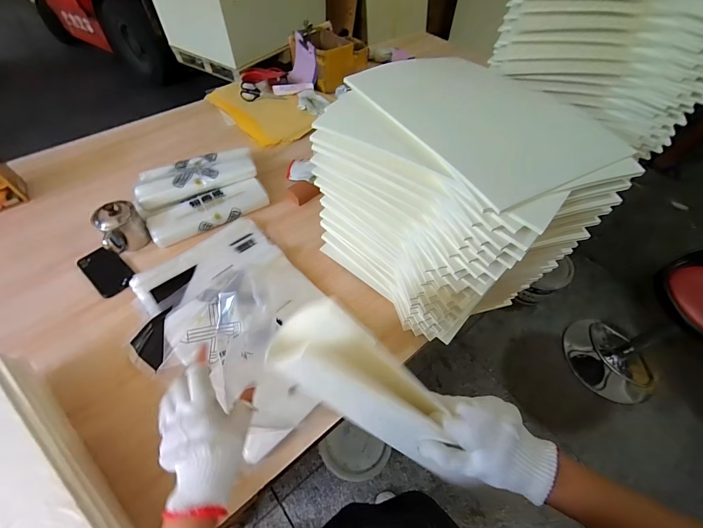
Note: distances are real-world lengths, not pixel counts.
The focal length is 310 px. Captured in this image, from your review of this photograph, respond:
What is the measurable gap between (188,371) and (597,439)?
61.05 inches

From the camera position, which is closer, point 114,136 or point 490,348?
point 114,136

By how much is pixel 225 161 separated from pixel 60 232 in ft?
1.55

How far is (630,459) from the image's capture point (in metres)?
1.18

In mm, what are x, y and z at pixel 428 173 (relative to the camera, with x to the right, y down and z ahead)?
(101, -119, 405)

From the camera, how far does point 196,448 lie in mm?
315

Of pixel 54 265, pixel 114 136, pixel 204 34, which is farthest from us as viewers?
pixel 204 34

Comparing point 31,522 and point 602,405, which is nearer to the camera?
point 31,522

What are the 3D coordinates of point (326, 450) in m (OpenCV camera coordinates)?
(-0.081, 0.610, 1.010)

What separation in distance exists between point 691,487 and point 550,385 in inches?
21.42

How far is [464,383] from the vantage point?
4.554ft

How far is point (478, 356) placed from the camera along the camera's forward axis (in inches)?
56.32

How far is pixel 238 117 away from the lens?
107.1 cm

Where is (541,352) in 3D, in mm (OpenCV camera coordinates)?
(871, 404, 1411)

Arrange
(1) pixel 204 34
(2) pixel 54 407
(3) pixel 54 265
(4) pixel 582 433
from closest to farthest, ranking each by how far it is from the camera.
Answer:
(2) pixel 54 407, (3) pixel 54 265, (4) pixel 582 433, (1) pixel 204 34

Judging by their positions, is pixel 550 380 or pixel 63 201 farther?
pixel 550 380

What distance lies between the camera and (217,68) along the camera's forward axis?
2.14 meters

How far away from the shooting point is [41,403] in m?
0.47

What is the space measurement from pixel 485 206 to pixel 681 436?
166.0 centimetres

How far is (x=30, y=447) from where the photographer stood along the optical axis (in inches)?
16.45

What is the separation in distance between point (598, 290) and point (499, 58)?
1349 millimetres

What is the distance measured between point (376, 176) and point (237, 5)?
204.2 centimetres

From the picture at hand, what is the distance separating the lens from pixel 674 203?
63.65 inches
